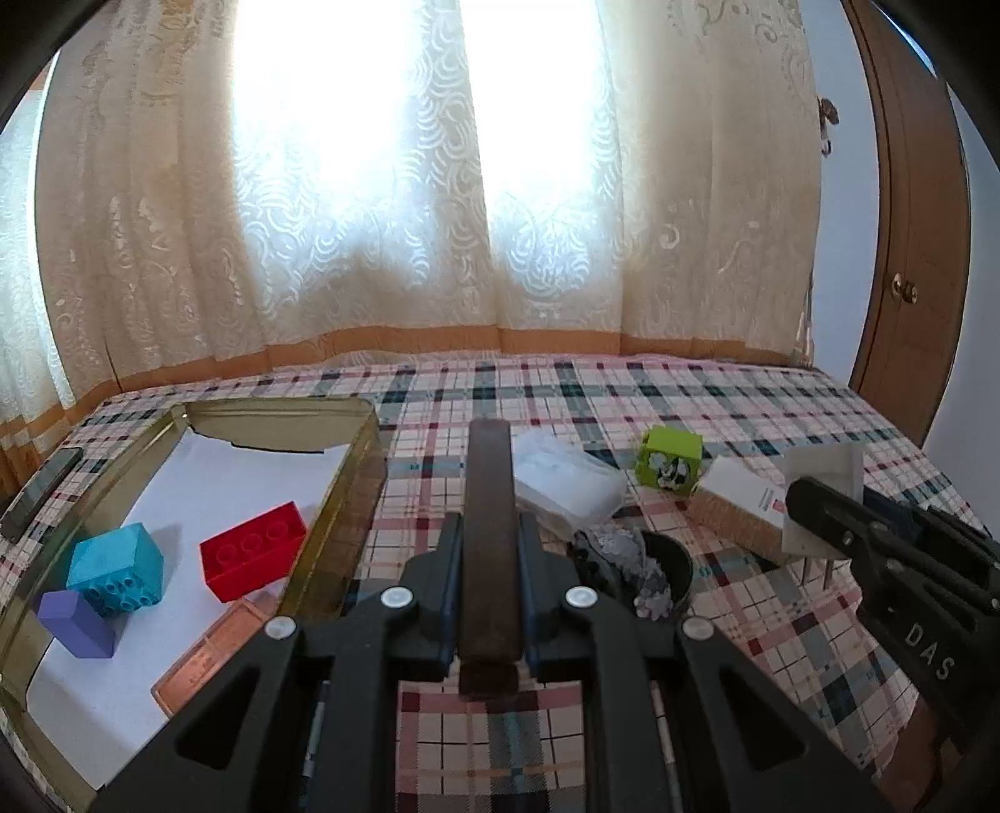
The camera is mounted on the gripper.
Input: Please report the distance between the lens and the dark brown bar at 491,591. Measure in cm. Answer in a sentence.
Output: Looking through the camera, the dark brown bar at 491,591 is about 8.9 centimeters away.
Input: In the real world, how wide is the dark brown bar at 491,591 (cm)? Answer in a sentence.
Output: The real-world width of the dark brown bar at 491,591 is close to 1.5 centimeters.
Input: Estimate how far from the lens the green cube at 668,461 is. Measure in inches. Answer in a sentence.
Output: The green cube at 668,461 sits 9.0 inches from the camera.
